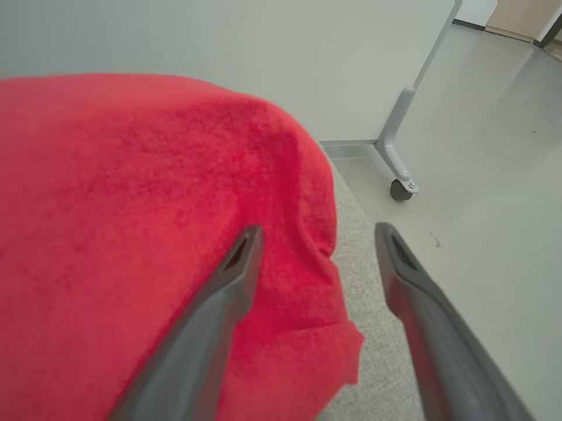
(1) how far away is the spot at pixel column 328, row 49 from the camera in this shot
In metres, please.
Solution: Looks like 0.57 metres.
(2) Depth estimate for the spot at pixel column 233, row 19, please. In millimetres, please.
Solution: About 481 millimetres from the camera.
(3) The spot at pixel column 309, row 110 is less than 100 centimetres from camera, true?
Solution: Yes
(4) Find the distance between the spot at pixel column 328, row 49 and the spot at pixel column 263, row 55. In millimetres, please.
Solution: Roughly 133 millimetres.
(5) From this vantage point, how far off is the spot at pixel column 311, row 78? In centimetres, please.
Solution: 61 centimetres, roughly.
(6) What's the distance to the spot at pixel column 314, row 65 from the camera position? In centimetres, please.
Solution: 58 centimetres from the camera.
